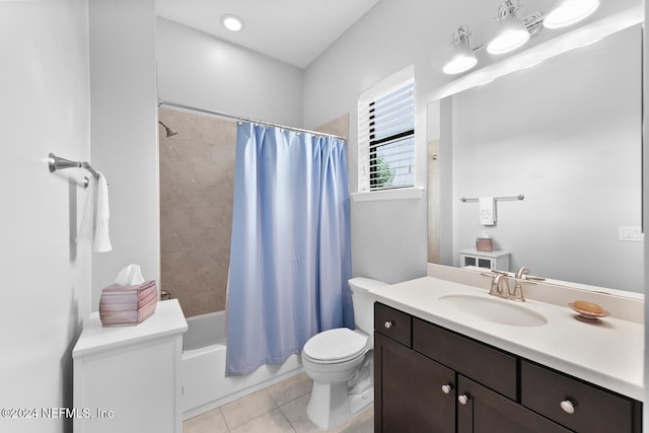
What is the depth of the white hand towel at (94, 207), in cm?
109.4
